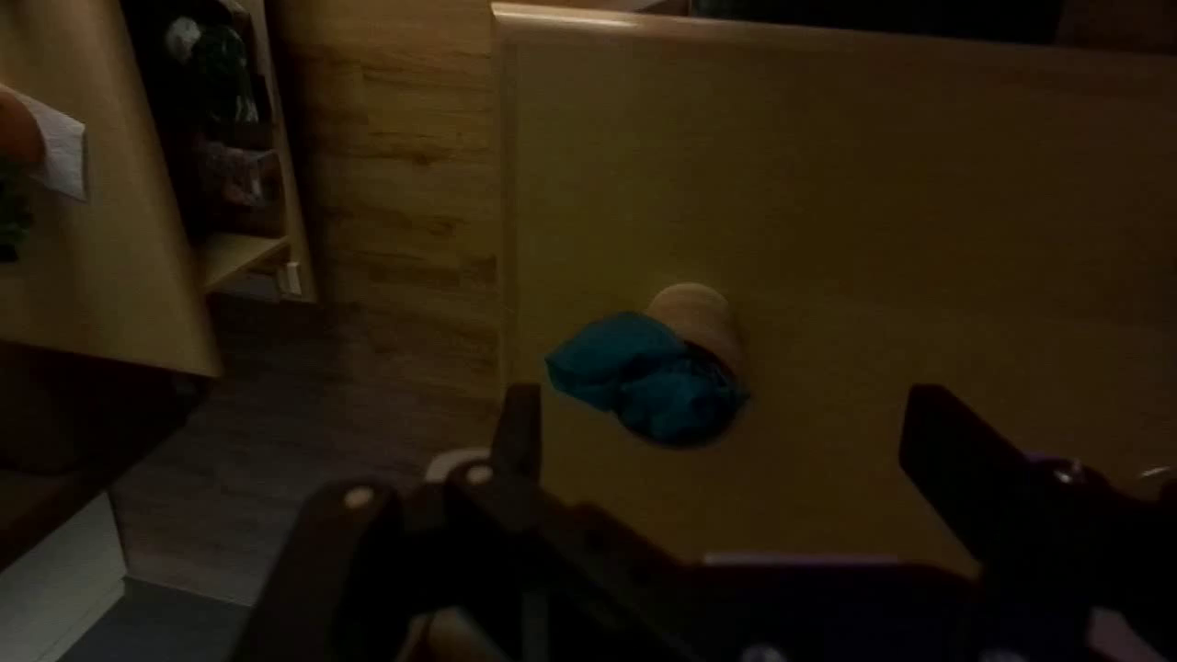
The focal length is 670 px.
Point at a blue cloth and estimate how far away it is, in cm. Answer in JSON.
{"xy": [627, 369], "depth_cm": 48.9}
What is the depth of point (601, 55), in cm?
52.5
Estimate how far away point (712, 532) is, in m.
0.74
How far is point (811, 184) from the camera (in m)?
0.54
